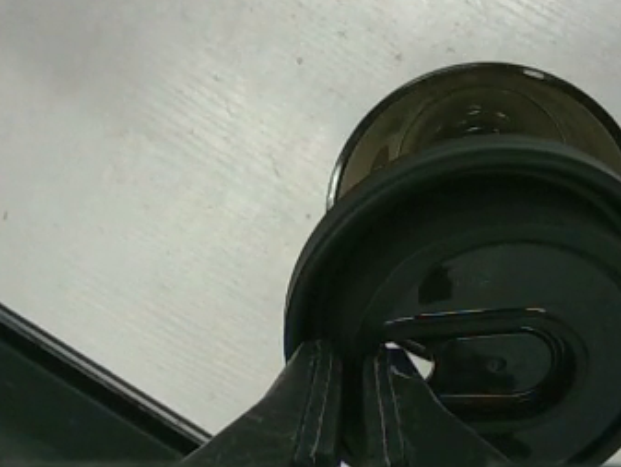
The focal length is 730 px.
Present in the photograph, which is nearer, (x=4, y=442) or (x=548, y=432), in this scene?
(x=548, y=432)

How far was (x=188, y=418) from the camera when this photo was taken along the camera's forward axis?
35.1cm

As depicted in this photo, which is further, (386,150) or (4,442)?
(4,442)

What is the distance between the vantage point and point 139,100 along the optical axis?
31.3 cm

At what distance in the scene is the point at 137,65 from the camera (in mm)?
309

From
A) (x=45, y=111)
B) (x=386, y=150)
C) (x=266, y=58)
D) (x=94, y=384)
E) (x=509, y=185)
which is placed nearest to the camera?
(x=509, y=185)

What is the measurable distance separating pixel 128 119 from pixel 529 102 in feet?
0.612

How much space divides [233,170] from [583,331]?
7.72 inches

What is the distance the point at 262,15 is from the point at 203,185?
0.249ft

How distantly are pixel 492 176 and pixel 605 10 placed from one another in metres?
0.161

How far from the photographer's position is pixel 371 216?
140 mm

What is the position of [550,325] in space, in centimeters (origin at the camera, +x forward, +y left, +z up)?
(14.1, -4.8, -1.8)

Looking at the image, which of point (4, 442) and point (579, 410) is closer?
point (579, 410)

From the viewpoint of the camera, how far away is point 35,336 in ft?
1.173

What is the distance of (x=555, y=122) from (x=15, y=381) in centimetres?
29.2

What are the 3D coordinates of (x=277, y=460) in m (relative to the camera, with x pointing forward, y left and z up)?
(0.079, 0.003, -0.025)

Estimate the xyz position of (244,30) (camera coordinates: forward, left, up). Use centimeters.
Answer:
(29.4, 2.6, 8.2)

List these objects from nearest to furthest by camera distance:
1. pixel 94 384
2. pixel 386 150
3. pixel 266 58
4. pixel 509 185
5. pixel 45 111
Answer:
pixel 509 185 < pixel 386 150 < pixel 266 58 < pixel 45 111 < pixel 94 384

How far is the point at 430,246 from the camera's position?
134 millimetres

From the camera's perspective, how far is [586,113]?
0.198 m

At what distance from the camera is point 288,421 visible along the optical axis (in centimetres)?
9.3

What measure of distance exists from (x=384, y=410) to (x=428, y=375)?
0.054 metres

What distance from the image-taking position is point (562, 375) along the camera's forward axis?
14.8 centimetres
